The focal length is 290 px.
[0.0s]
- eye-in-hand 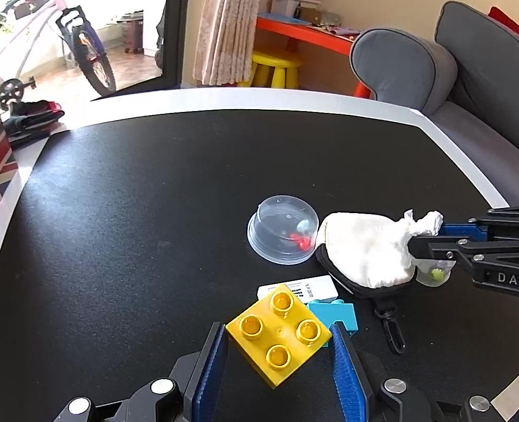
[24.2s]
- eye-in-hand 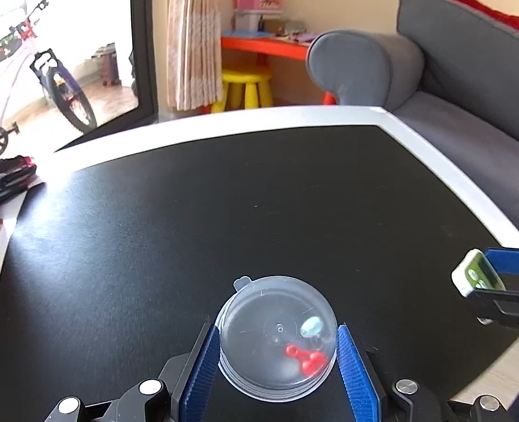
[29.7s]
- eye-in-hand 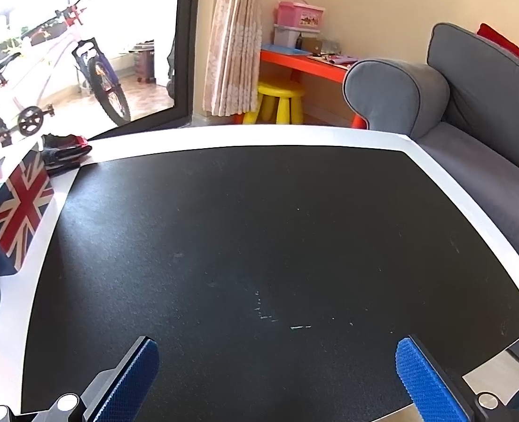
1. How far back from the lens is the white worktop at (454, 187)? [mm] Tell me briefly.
Somewhere near 493 millimetres.
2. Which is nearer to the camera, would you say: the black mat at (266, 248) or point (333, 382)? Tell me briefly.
That's point (333, 382).
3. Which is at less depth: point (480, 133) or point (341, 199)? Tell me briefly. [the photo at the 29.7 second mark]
The closer one is point (341, 199).
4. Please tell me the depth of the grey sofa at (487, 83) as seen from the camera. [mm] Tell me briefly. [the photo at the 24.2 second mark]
I'd say 727 millimetres.
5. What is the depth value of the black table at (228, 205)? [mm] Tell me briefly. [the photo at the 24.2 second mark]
The camera is 323 millimetres from the black table at (228, 205).
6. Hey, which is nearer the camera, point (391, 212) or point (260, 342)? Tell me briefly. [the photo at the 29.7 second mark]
Point (260, 342) is nearer.
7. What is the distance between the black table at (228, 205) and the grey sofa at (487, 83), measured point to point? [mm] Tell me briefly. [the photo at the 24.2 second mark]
1047 millimetres
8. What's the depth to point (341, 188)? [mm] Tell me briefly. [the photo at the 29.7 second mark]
About 424 millimetres from the camera.
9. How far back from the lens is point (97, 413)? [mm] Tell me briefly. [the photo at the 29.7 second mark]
The camera is 57 millimetres from point (97, 413).
